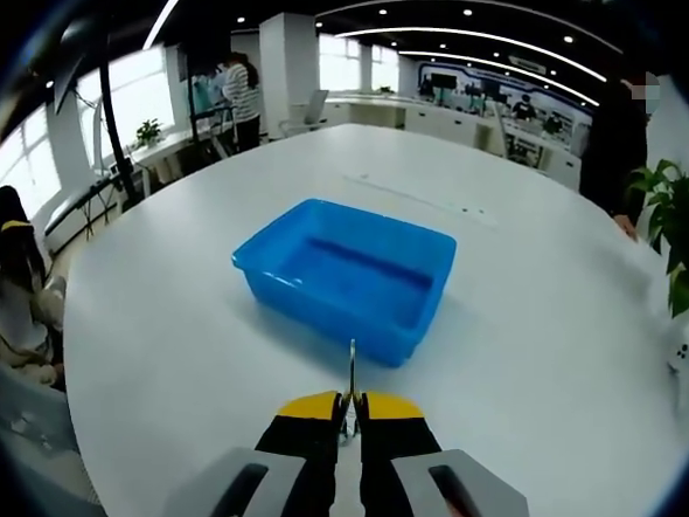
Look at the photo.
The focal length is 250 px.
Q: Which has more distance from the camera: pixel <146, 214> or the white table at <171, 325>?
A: pixel <146, 214>
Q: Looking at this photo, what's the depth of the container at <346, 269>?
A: approx. 10.0 inches
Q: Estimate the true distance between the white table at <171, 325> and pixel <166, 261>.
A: approx. 5.0 inches
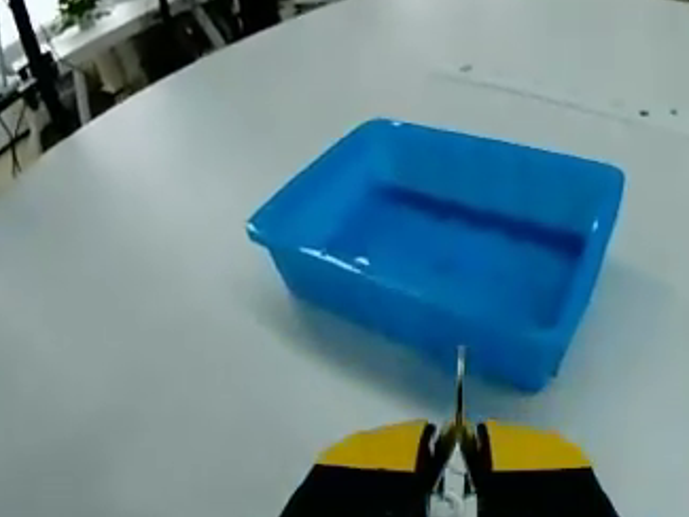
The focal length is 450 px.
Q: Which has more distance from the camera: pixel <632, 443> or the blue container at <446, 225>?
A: the blue container at <446, 225>
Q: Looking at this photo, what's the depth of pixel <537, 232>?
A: approx. 9.6 inches
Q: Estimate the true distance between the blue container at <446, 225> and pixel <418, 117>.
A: approx. 6.1 inches
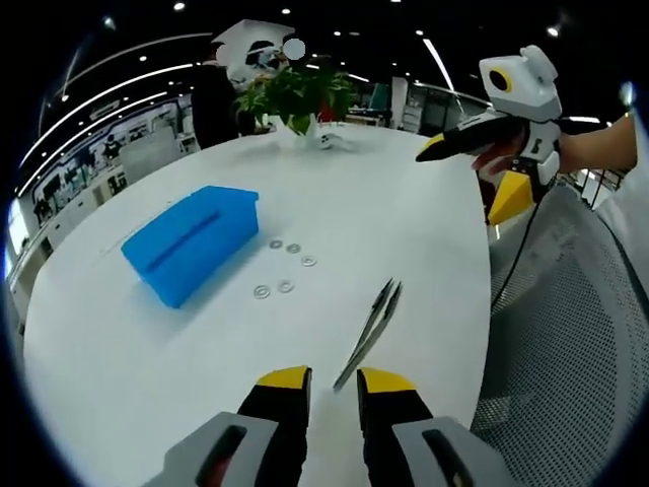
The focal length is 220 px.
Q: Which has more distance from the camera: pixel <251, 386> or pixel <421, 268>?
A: pixel <421, 268>
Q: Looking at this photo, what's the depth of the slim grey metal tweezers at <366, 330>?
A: approx. 6.9 inches
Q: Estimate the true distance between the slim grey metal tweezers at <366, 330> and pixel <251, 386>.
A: approx. 4.1 inches
